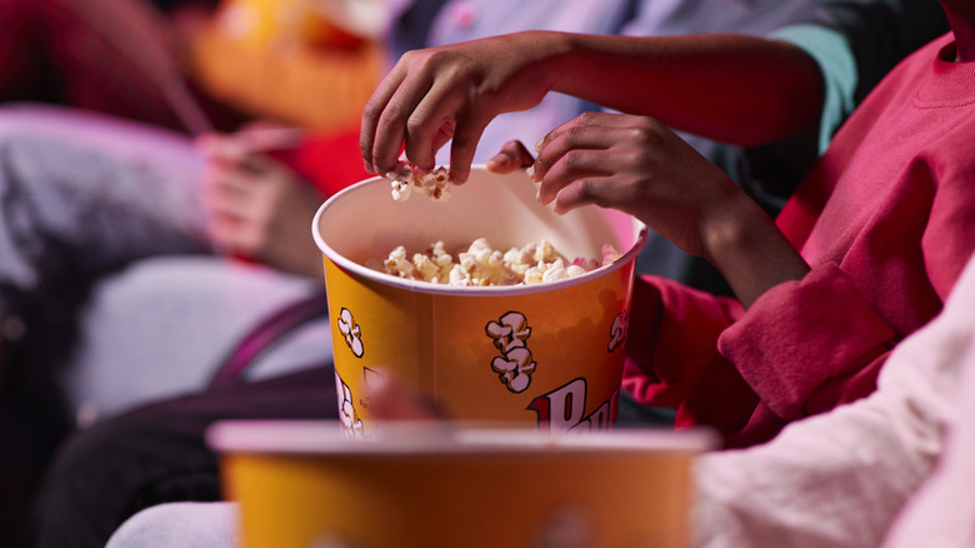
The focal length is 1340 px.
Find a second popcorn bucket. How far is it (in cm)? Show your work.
Position in the image: (478, 324)
Endpoints: (325, 272), (625, 339)
Size in the image = sqrt((625 - 325)^2 + (339 - 272)^2) = 307 px
Actual size ≈ 16.2 cm
Depth = focal length * actual size / size in the image = 1340 * 16.2 / 307 = 70.7 cm
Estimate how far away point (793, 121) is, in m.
0.93
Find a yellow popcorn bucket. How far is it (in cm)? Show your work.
Position in the image: (455, 486)
Endpoints: (226, 482), (688, 489)
Size in the image = sqrt((688 - 226)^2 + (489 - 482)^2) = 462 px
Actual size ≈ 17.9 cm
Depth = focal length * actual size / size in the image = 1340 * 17.9 / 462 = 51.9 cm
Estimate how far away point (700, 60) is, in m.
0.87
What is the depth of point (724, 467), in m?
0.59
